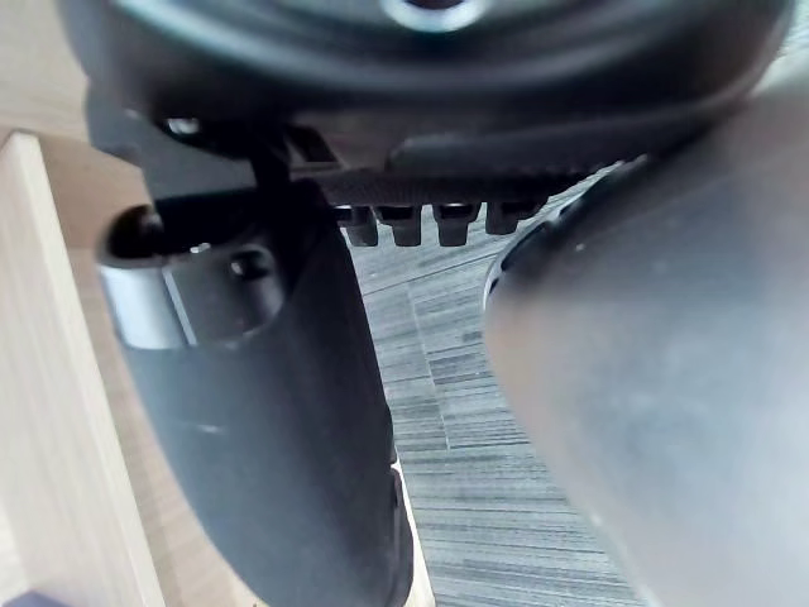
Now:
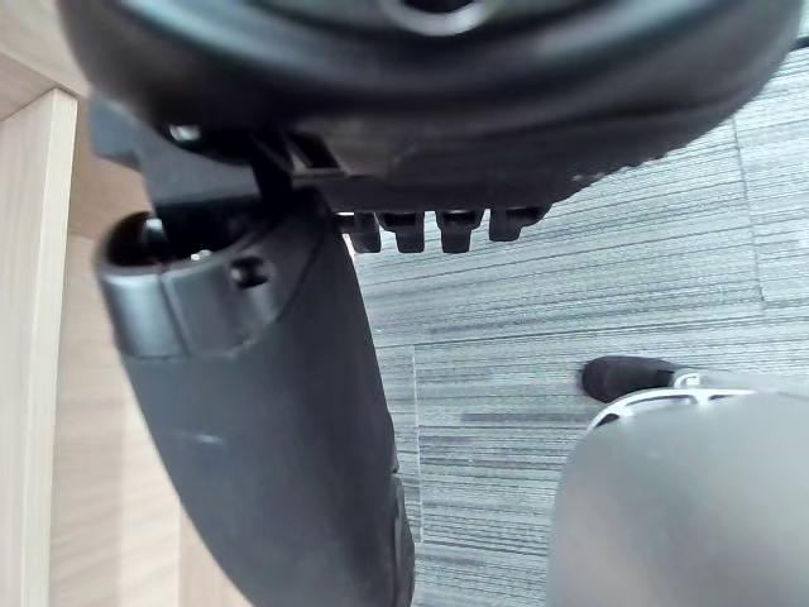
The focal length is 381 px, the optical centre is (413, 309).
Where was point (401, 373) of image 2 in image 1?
[401, 310]
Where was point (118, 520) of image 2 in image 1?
hidden
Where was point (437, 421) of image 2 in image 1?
[442, 346]
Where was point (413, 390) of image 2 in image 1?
[415, 322]
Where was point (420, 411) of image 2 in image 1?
[425, 340]
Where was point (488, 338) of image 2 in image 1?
[472, 260]
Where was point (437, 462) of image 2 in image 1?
[449, 380]
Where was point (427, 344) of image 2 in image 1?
[419, 278]
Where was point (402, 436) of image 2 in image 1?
[414, 365]
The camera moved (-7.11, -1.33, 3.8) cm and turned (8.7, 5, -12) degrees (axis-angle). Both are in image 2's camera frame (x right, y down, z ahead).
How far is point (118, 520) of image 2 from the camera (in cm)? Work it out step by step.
Same point in image 1: hidden, so can't triangulate
Depth ≈ 56.9 cm
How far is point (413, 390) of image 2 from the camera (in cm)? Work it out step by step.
Same point in image 1: (415, 322)
Lens distortion: small
Corrected for the turn = (415, 322) rotated by (-8.7, -5, 12) degrees = (373, 377)
Shift in x = 373 - 413 = -40 px
Pixels from centre = 373 - 413 = -40 px
Depth = (focal length * move right - pixels from centre * move ahead) / shift = (381 * (-7.11) - (-40) * 3.8) / (-40) = (-2708.91 - (-152)) / (-40) = -2556.91 / (-40) = 63.9 cm
